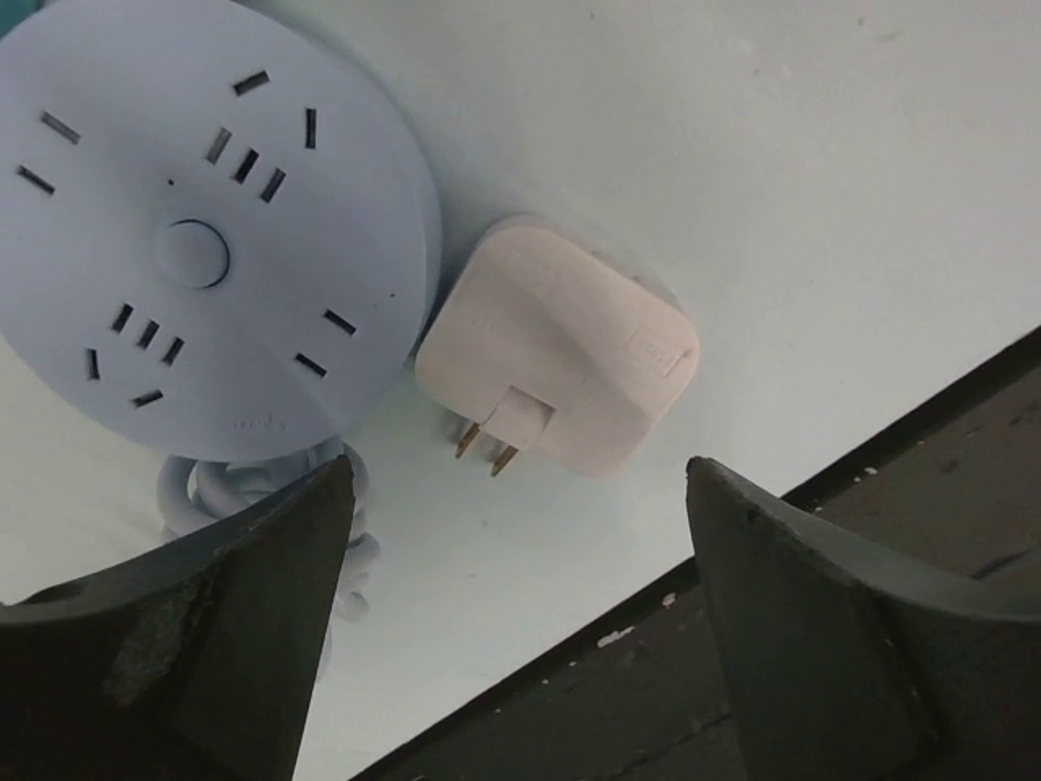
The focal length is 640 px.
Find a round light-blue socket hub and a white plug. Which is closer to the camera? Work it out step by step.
Round light-blue socket hub: pixel (197, 244), depth ≈ 13.4 cm
White plug: pixel (561, 366), depth ≈ 16.5 cm
Depths: 13.4 < 16.5
Closer: round light-blue socket hub
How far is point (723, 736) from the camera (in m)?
0.248
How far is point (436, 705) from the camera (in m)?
0.244
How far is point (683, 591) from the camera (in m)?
0.217
